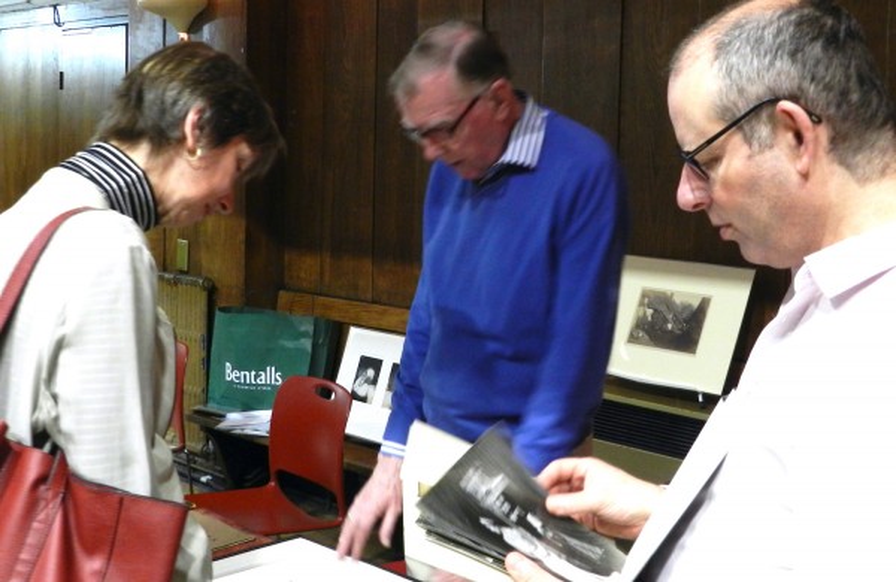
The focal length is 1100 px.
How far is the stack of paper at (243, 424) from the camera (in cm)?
493.0
